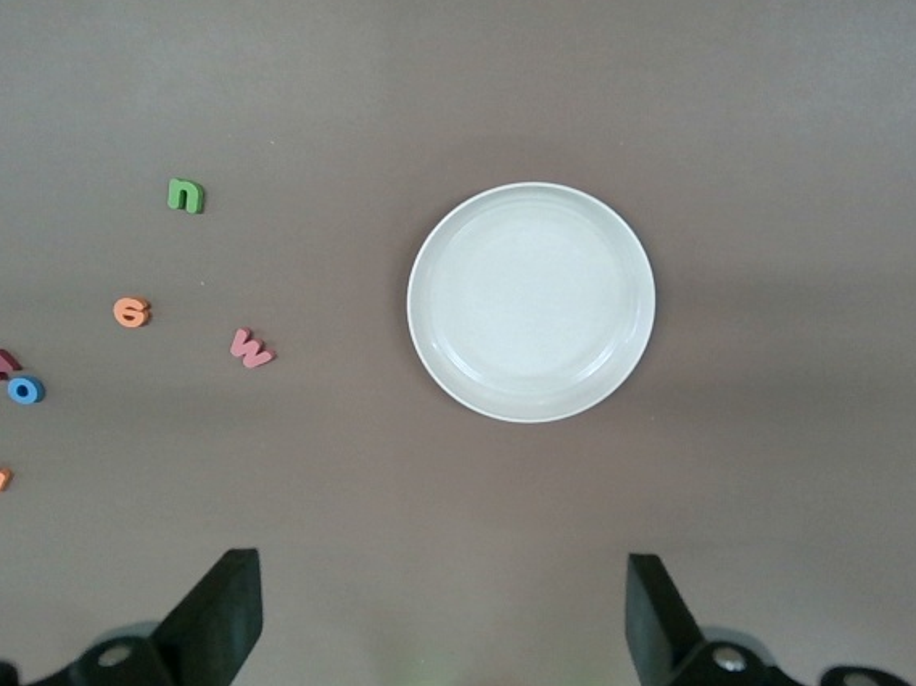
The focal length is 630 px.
How much more forward travel do the fingers need to be level with the beige plate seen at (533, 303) (centimetres)? A rough figure will do. Don't use digits. Answer: Thirty-six centimetres.
Q: in the end effector's frame, how should the end effector translate to align with the beige plate (centimetres)? A rough figure will do. Don't use digits. Answer: Five centimetres to the right, then five centimetres up.
